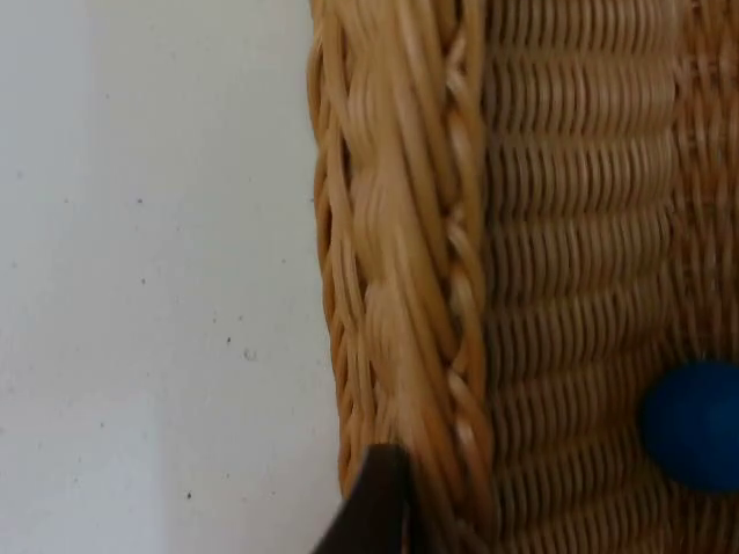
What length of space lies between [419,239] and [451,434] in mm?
30

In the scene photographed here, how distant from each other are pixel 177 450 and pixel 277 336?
3.2 cm

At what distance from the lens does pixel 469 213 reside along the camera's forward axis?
109 millimetres

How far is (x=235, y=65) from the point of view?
6.06 inches

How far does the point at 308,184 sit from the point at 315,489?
0.240 feet

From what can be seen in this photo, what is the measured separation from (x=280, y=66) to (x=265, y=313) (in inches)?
2.17

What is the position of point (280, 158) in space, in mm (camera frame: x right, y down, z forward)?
(-20, -27, 161)

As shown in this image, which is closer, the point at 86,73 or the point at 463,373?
the point at 463,373

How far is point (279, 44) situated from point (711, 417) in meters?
0.129

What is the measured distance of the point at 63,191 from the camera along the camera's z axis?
0.441 feet

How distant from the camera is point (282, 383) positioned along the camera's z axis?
0.538 feet

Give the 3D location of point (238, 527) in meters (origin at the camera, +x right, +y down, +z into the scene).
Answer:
(-0.030, 0.056, 0.160)

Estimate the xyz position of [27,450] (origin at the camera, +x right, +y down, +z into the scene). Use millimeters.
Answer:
(-64, 32, 133)

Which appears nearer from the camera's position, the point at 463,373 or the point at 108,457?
the point at 463,373

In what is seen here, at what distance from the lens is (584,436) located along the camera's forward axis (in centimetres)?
16.4

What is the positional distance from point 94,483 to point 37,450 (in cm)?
1.3

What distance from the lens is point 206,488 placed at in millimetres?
155

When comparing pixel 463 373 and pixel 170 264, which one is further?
pixel 170 264

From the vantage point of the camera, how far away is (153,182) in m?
0.144

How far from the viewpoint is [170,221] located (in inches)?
5.78

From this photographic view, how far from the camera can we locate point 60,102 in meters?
0.133
